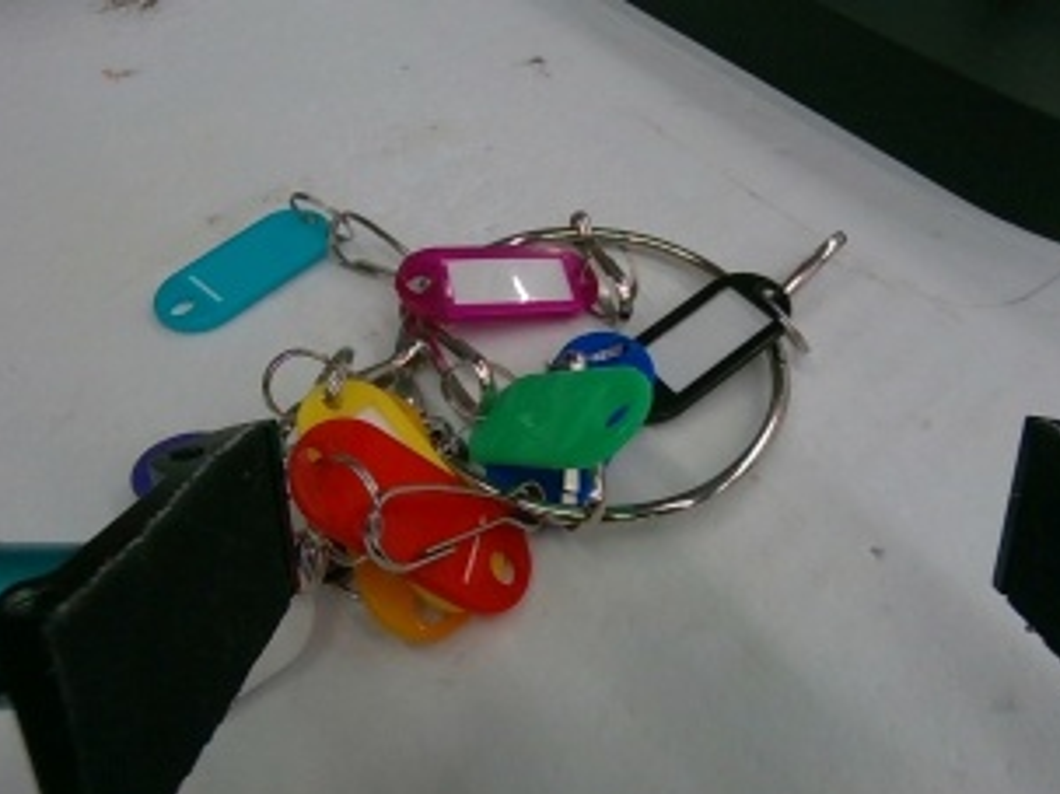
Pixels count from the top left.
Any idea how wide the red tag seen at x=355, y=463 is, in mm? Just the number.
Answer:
17
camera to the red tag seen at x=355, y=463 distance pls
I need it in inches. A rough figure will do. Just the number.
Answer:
5
